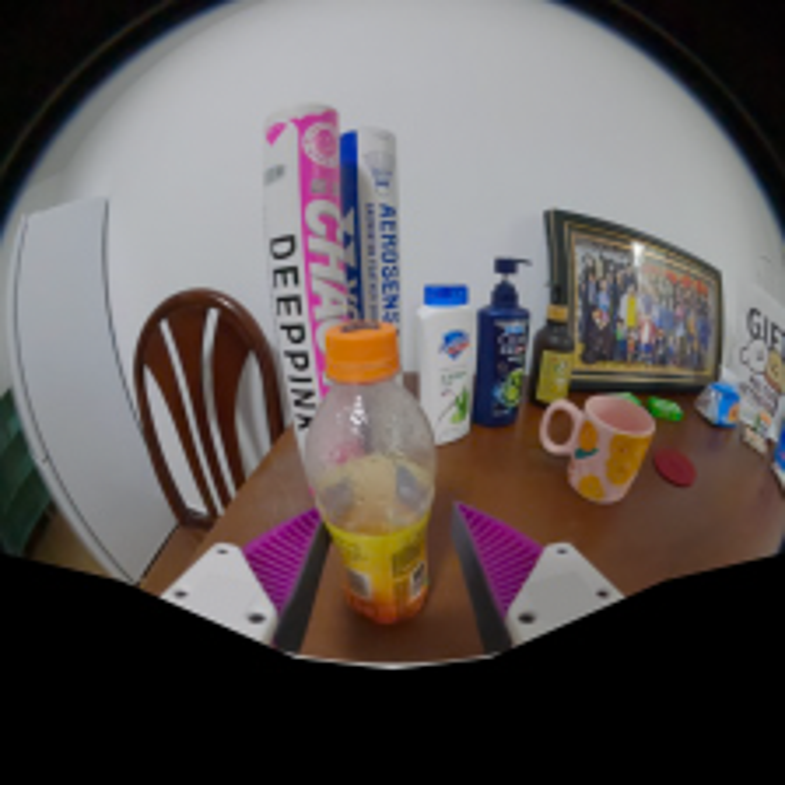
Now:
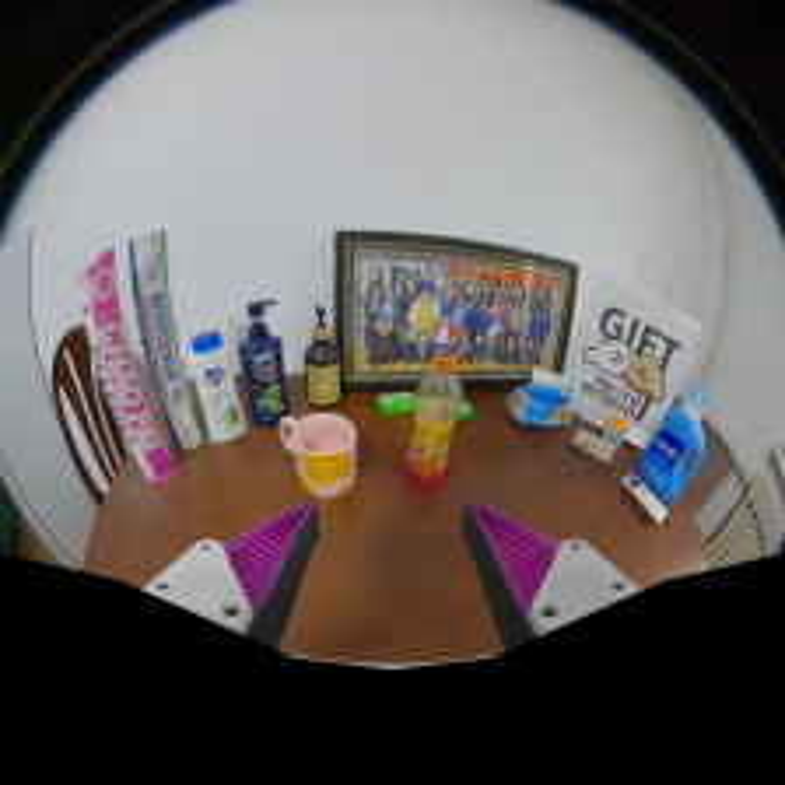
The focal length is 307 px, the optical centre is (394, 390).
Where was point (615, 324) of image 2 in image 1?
[755, 323]
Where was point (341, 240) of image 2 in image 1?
[559, 219]
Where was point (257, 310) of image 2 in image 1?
[507, 267]
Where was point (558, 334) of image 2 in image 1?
[715, 339]
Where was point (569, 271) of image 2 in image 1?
[715, 276]
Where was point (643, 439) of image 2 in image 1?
[775, 433]
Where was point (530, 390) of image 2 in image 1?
[720, 387]
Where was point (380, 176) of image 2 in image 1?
[573, 166]
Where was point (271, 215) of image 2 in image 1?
[473, 185]
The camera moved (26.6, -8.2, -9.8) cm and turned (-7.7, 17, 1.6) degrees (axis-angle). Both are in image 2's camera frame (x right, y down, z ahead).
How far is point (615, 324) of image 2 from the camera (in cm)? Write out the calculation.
Match in image 1: (755, 323)
Lens distortion: too large to triangulate
Depth by eye ≈ 55.5 cm
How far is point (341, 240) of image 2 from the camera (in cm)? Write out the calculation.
Match in image 1: (559, 219)
Lens distortion: too large to triangulate
Depth by eye ≈ 55.9 cm
